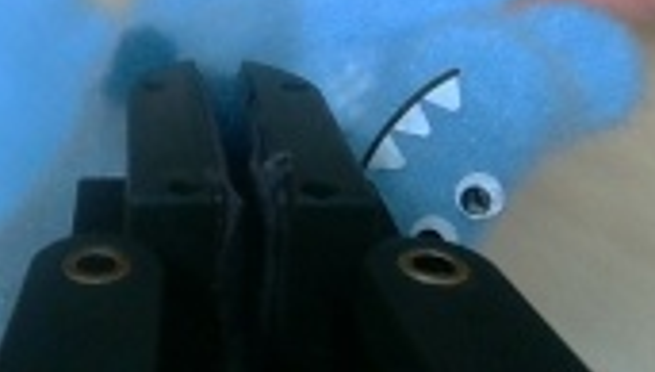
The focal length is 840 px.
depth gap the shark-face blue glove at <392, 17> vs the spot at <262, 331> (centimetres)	2
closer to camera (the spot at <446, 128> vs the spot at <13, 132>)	spot at <446, 128>
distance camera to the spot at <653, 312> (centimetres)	21
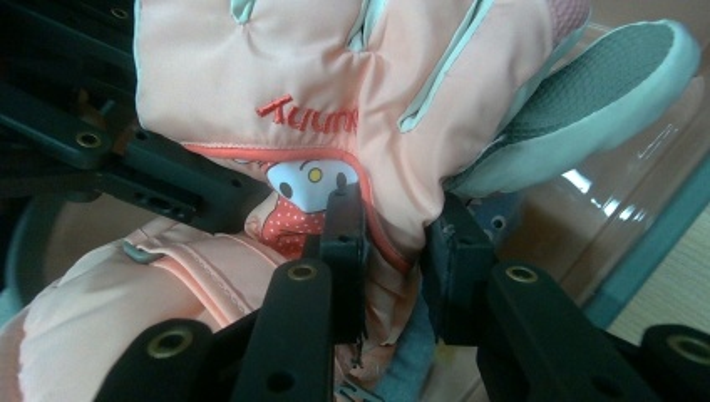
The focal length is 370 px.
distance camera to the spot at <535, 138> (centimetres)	8
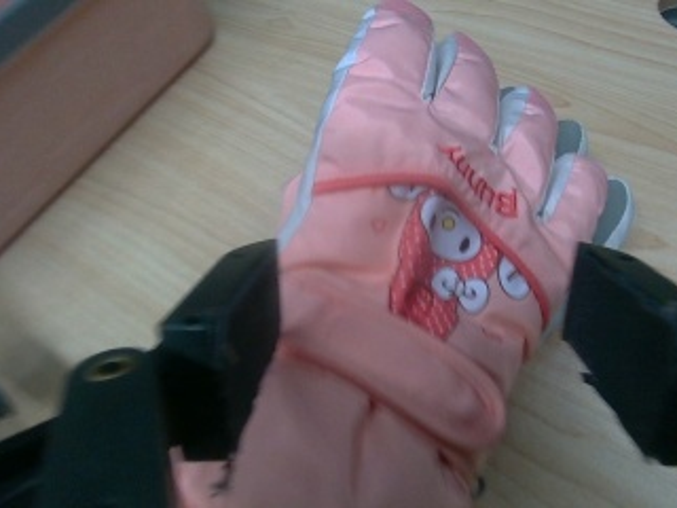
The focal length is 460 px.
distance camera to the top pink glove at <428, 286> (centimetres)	13
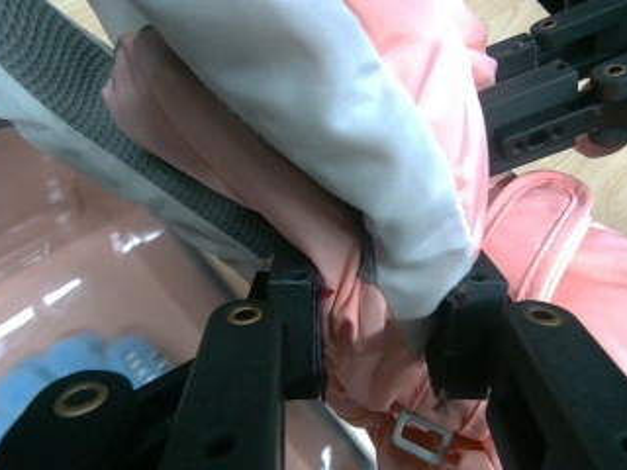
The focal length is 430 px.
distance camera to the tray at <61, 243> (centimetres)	25
